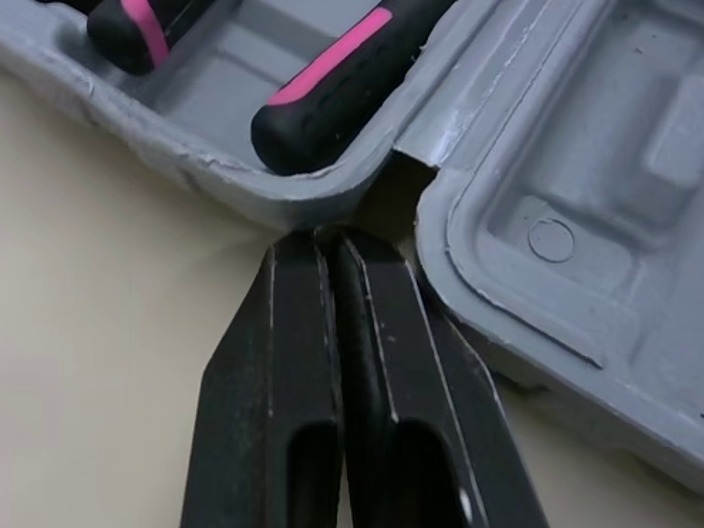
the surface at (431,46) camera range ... 91 mm.
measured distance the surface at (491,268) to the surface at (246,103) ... 58 mm.
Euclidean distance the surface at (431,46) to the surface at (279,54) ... 36 mm.
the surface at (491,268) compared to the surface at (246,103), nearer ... The surface at (491,268).
